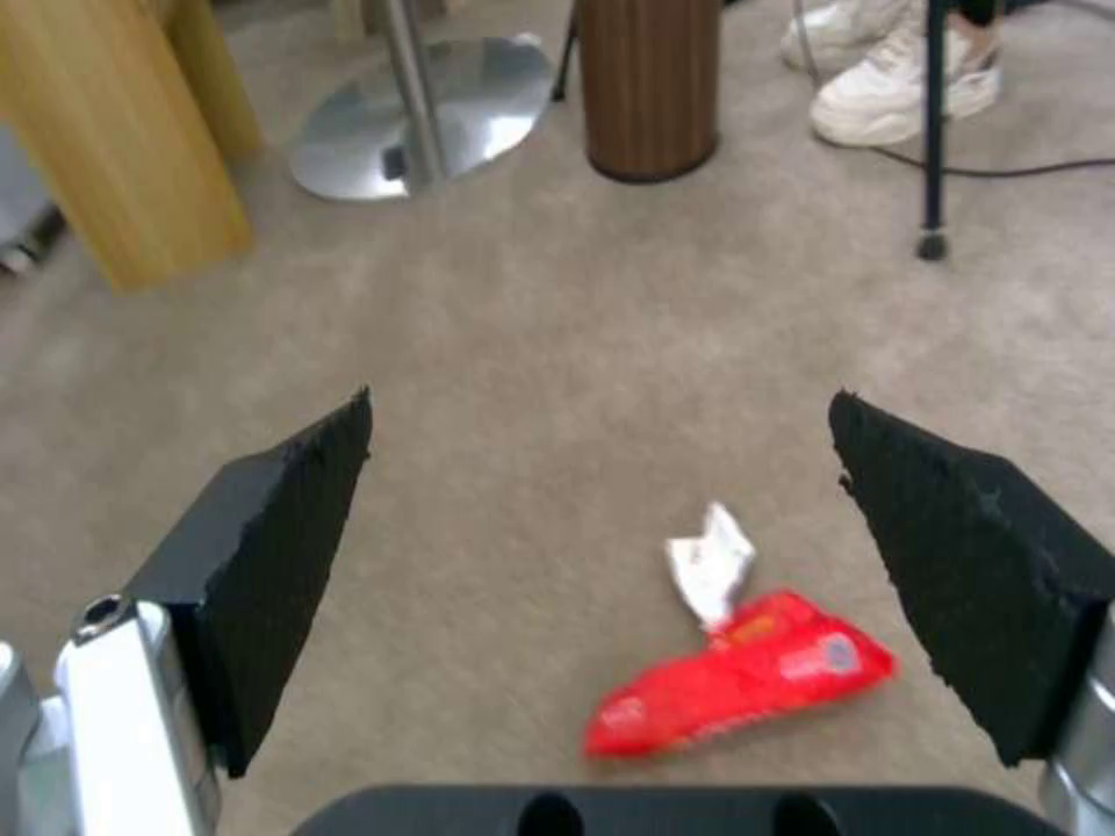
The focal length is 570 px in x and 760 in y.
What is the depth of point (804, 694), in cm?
42.4
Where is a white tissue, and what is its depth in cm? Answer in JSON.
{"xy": [710, 564], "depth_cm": 50.3}
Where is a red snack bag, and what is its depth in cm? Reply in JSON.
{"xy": [784, 657], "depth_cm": 43.4}
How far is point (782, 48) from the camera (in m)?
1.084
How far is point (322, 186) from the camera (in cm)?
105.7
